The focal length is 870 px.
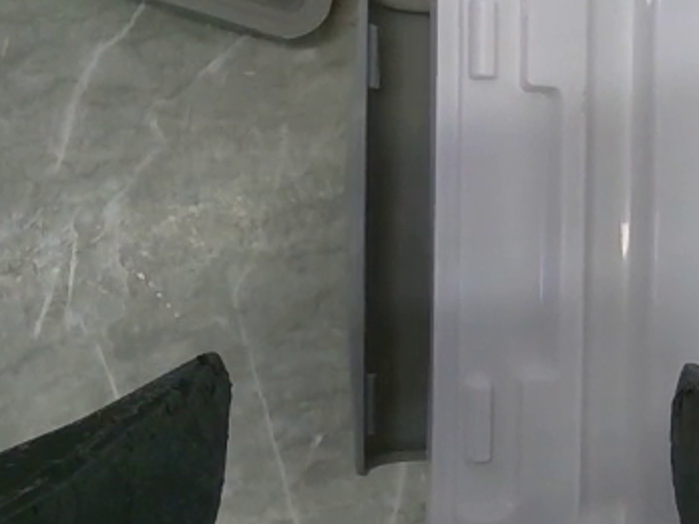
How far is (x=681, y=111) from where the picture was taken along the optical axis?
16.1cm

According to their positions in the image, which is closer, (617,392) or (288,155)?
(617,392)

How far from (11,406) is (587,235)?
0.222 metres

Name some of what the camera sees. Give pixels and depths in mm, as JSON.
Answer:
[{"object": "swung-out grey latch", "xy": [394, 229], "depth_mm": 181}]

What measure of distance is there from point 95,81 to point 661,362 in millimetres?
220

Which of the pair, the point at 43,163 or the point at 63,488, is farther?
the point at 43,163

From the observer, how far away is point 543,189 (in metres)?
0.161

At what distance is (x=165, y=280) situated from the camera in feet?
1.019

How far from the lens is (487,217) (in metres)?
0.161

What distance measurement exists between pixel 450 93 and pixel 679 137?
46mm

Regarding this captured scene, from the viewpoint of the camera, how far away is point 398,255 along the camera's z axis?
0.596 feet

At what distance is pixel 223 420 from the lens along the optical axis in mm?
147

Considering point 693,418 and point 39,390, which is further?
point 39,390

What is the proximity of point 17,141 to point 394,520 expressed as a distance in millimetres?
184

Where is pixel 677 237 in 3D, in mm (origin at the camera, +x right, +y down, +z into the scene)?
(64, -5, 162)

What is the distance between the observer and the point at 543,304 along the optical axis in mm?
161

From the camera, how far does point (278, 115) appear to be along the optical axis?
0.311 metres

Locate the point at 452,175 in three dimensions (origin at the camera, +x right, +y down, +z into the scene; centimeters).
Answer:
(2.0, -1.6, 16.1)
